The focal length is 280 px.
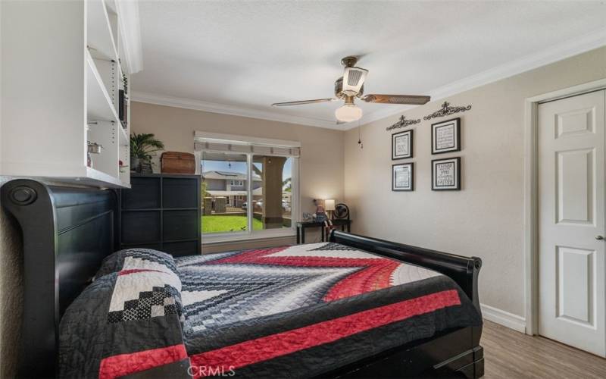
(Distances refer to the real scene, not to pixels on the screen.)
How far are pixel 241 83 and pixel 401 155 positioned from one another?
2304 millimetres

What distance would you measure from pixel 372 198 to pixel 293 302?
125 inches

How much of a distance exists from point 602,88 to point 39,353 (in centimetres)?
369

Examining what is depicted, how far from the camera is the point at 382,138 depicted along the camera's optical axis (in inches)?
165

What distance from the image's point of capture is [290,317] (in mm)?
1275

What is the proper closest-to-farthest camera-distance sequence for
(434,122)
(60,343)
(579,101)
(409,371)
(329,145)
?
(60,343), (409,371), (579,101), (434,122), (329,145)

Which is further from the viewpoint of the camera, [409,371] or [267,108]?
[267,108]

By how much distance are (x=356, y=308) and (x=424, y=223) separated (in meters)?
2.50

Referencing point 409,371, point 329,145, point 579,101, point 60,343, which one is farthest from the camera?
point 329,145

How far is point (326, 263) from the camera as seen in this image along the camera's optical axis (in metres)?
2.18

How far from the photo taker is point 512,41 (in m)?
2.28

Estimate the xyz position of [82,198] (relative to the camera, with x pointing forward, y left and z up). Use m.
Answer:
(1.44, 1.14, -0.05)

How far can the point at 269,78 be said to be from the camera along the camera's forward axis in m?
2.99

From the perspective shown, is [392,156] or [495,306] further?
[392,156]

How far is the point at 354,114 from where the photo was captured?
8.07 feet

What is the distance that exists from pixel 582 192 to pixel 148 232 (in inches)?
158

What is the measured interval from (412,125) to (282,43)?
2.23 metres

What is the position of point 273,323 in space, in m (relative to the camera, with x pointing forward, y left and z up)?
(1.23, 0.13, -0.59)

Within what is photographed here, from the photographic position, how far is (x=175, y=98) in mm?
3559

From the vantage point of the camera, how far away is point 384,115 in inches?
163

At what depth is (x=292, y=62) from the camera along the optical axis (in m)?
2.61

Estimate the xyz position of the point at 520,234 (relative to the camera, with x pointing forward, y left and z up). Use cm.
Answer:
(266, -208, -43)

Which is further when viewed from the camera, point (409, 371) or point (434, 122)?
point (434, 122)
